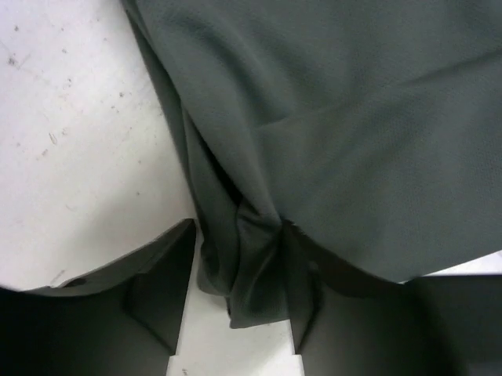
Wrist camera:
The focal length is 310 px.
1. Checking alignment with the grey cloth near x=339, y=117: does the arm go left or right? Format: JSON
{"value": "right"}
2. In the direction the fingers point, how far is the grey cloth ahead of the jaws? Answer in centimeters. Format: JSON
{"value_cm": 3.6}
